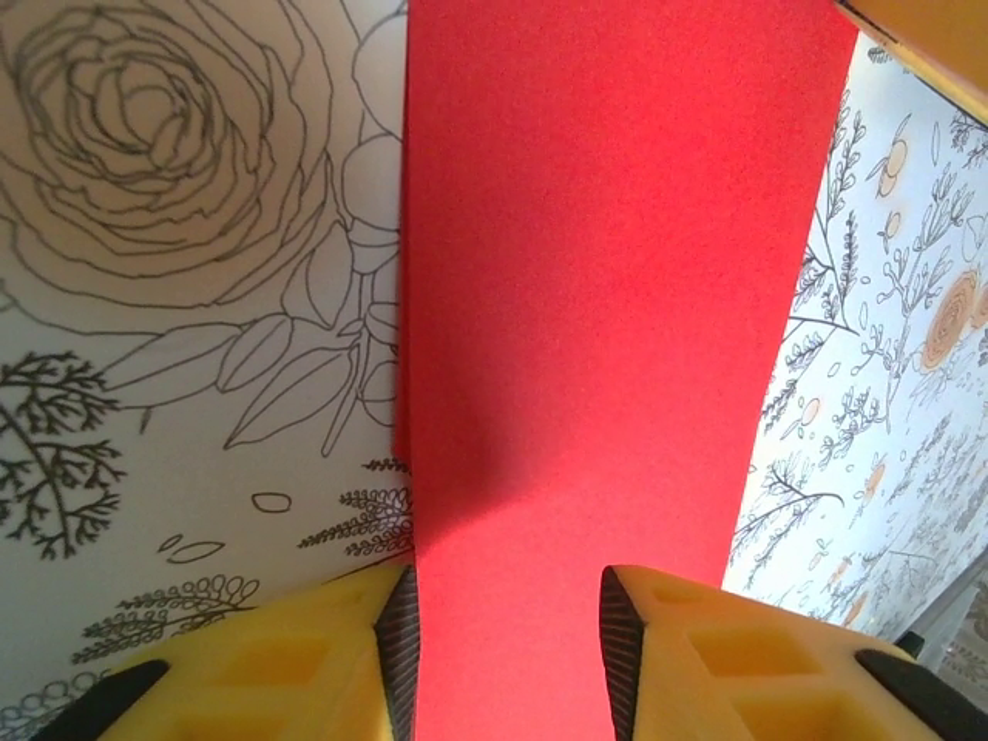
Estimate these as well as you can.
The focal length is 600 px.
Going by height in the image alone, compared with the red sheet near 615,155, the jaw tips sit lower.
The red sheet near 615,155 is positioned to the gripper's right.
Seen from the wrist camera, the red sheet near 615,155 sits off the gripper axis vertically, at 6 centimetres up.
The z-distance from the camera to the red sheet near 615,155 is 9 centimetres.
